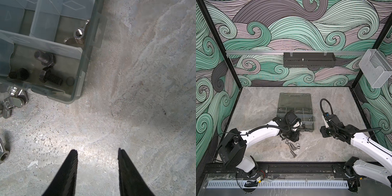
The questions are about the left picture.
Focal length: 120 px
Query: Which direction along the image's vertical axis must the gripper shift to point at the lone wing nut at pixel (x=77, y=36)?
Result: Up.
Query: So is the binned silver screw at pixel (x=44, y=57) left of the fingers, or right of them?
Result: Left.
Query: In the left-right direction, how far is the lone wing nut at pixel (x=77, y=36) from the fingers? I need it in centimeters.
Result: Left 2.8cm.
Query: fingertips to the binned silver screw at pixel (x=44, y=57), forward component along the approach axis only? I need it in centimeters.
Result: 12.5cm.
